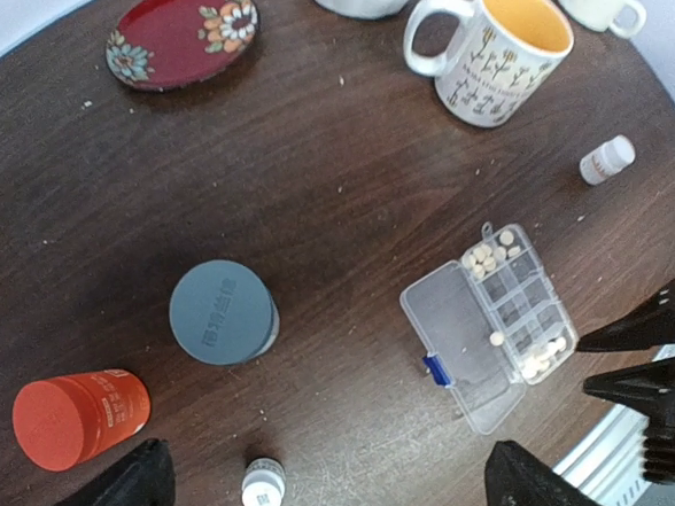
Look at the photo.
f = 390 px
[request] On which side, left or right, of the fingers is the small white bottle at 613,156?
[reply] Right
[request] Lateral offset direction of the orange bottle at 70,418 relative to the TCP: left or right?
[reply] Left
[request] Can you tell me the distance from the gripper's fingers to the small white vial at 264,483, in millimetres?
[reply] 158 mm
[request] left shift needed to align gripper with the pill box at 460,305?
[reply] No
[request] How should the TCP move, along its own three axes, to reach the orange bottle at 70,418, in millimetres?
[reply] Left: 137 mm / down: 52 mm / forward: 51 mm
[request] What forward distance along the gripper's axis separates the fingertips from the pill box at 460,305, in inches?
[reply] 7.9 in
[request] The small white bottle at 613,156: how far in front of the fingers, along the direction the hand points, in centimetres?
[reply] 25.4 cm
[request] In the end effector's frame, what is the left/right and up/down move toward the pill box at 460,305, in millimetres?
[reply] Right: 105 mm / down: 65 mm
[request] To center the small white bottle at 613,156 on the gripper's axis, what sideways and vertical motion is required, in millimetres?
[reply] Right: 275 mm / up: 64 mm
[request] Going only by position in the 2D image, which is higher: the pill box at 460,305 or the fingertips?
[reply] The pill box at 460,305
